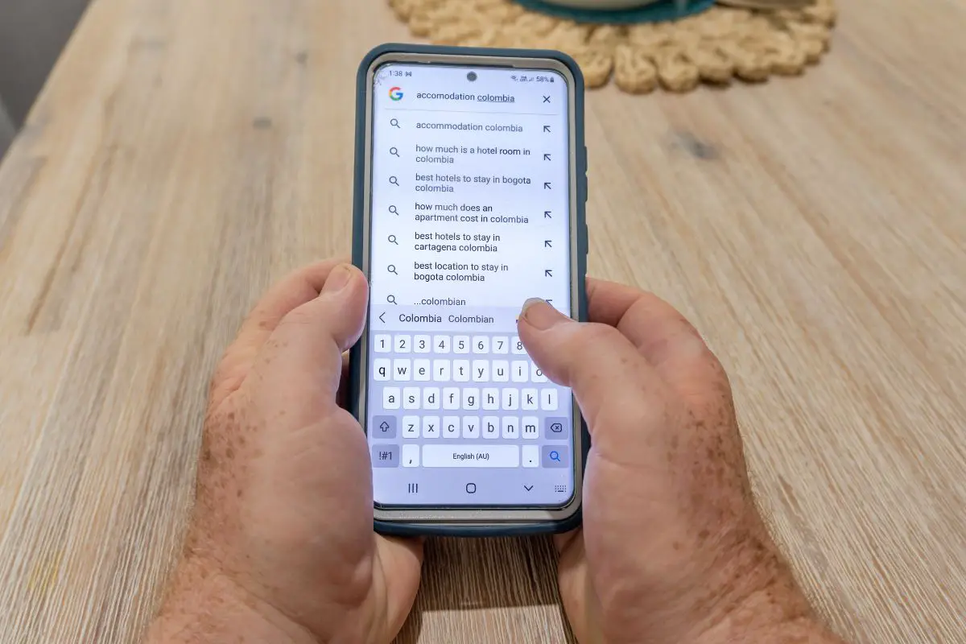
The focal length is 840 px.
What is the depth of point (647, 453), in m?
0.235
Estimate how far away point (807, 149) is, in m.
0.393
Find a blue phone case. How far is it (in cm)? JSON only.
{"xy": [357, 260], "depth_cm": 28.2}
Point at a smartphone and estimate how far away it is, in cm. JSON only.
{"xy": [469, 284], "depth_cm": 28.6}
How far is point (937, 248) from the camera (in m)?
0.354
